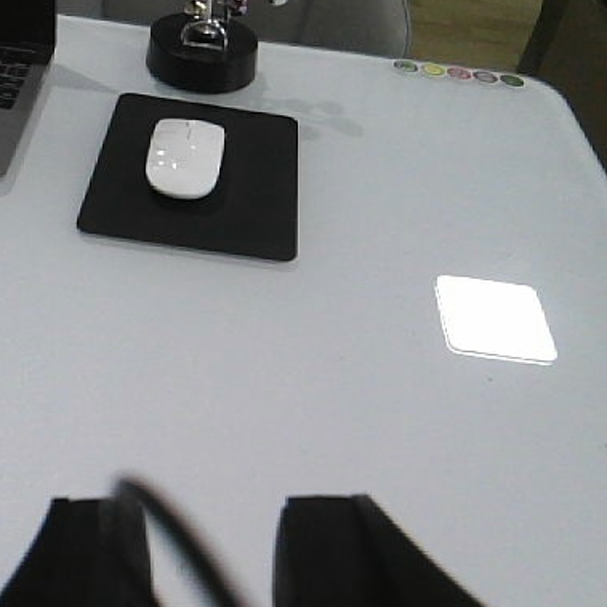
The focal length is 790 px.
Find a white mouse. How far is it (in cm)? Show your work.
Pixel: (186, 146)
Opposite edges: (147, 153), (220, 164)
Span in the image = √((220 - 147)² + (164 - 153)²) = 74 px
Physical span ≈ 5.7 cm
Distance = focal length × physical span / span in the image = 790 × 5.7 / 74 = 60.9 cm
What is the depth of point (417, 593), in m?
0.083
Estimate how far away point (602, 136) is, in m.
1.345
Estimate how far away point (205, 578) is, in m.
0.394
